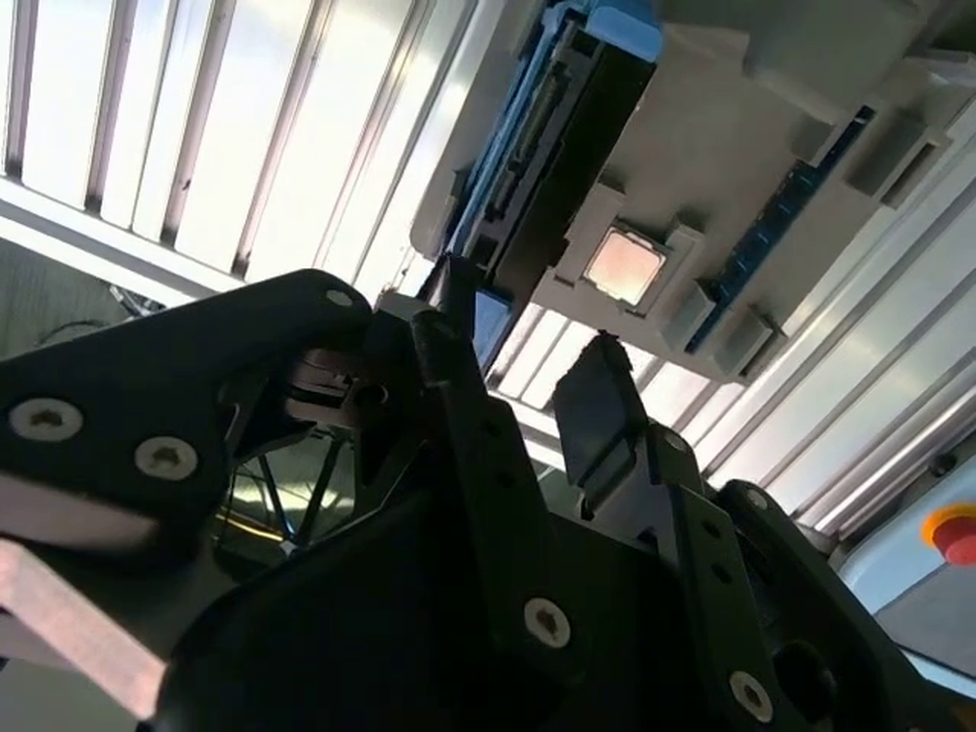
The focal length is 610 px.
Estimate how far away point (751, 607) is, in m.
0.081
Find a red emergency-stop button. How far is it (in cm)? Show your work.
Position in the image: (950, 526)
Opposite edges: (949, 507), (949, 563)
Apparent size = 563 − 507 = 56 px
Physical size ≈ 3.4 cm
Depth = focal length × physical size ÷ apparent size = 610 × 3.4 ÷ 56 = 37.0 cm
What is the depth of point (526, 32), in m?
0.249
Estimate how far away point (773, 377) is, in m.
0.363
